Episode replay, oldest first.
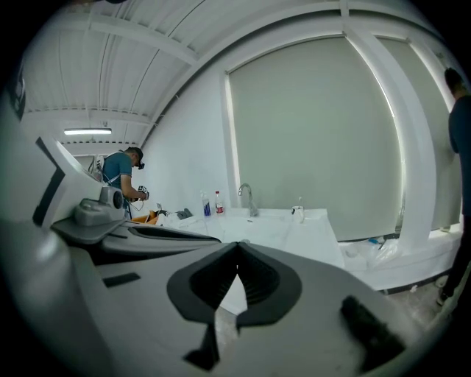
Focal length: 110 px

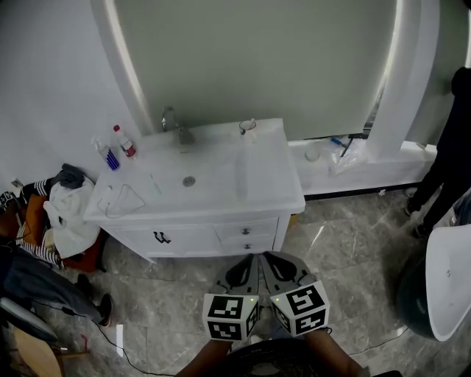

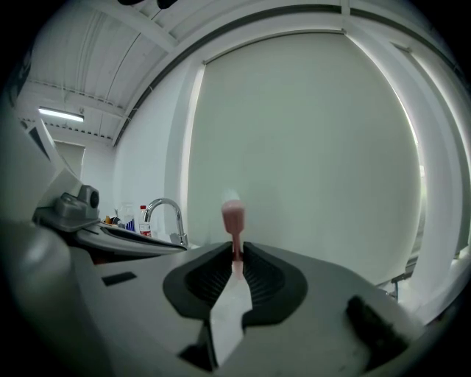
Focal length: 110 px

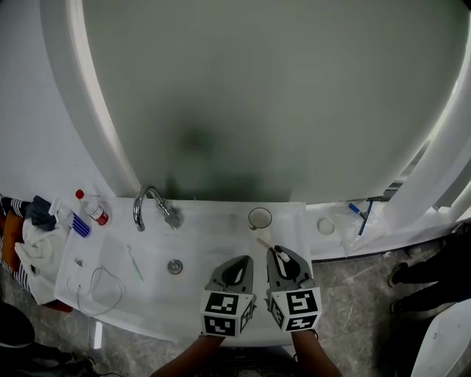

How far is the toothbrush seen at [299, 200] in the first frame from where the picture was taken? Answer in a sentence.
The distance between the camera and the toothbrush seen at [299, 200] in the first frame comes out to 55.8 cm.

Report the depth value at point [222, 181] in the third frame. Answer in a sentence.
The depth of point [222, 181] in the third frame is 60.8 cm.

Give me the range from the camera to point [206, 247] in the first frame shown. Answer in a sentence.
The range from the camera to point [206, 247] in the first frame shown is 9.1 cm.

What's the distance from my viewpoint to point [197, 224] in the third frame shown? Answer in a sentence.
Measured from the camera, point [197, 224] in the third frame shown is 66.4 cm away.

